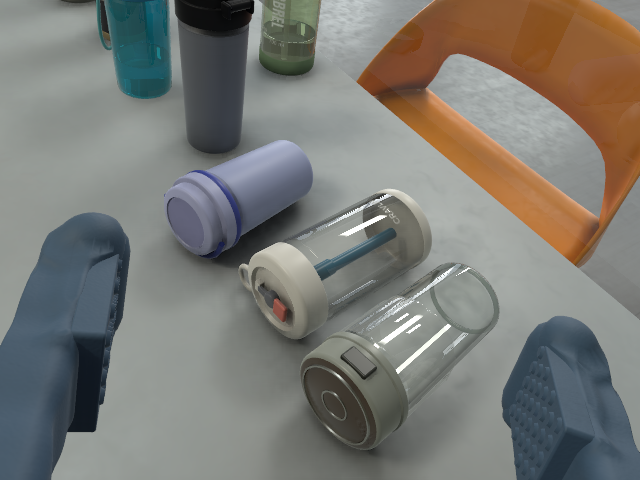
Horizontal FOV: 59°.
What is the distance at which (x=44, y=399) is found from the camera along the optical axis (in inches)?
3.16

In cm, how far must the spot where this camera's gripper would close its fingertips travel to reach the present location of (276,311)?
30.5

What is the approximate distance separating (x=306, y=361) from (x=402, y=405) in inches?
2.75

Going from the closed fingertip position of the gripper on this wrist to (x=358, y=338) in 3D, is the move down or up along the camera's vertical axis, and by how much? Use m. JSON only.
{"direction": "down", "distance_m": 0.047}

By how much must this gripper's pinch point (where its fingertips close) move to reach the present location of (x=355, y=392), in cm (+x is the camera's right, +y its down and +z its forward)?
(2.1, 7.7, 22.2)

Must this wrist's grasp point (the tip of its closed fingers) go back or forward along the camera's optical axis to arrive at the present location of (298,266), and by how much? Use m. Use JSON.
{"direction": "forward", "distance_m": 0.285}

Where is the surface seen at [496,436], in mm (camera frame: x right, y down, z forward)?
(132, 147, 423)

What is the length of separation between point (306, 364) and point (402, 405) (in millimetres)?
69

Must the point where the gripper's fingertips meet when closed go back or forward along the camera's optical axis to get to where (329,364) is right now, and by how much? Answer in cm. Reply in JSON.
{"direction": "forward", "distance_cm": 23.2}

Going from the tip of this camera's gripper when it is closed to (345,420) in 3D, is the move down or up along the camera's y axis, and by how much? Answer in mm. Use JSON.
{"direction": "down", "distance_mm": 102}

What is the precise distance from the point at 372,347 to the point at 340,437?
2.86 inches

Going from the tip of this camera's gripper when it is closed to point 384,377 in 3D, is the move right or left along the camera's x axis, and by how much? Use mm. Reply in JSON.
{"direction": "right", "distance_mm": 39}

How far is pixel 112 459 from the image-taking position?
1.230 feet

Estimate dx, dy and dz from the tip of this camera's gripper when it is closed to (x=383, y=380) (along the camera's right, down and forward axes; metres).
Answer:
(0.039, 0.071, 0.227)

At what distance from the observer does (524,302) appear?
0.524 meters

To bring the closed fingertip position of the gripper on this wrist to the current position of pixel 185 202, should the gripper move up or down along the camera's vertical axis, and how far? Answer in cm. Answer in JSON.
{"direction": "up", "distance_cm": 5.0}

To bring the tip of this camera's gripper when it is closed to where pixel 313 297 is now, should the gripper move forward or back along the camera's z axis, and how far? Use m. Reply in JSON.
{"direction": "forward", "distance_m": 0.283}

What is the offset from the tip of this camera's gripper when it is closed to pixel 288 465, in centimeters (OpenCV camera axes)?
(-2.3, 13.6, 25.3)

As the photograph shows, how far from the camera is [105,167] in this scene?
583 millimetres

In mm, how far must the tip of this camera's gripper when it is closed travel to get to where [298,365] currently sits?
321
